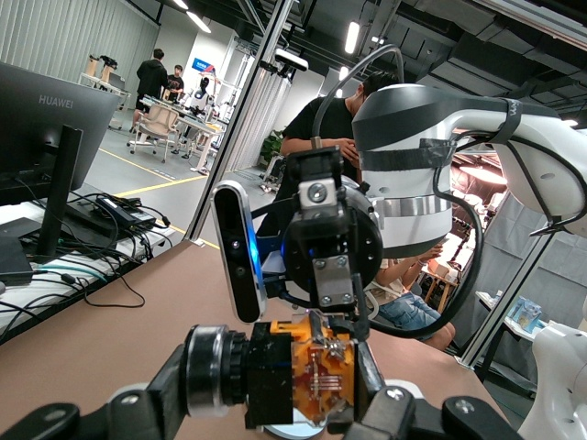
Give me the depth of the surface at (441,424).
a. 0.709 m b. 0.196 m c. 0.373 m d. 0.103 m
d. 0.103 m
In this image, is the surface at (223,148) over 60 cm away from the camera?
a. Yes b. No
a. Yes
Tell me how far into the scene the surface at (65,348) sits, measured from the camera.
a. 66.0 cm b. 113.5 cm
a. 66.0 cm
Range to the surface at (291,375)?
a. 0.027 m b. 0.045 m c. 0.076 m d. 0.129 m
d. 0.129 m
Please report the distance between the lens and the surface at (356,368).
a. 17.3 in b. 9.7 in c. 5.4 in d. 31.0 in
c. 5.4 in
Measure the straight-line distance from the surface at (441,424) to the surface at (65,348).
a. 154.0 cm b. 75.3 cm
b. 75.3 cm
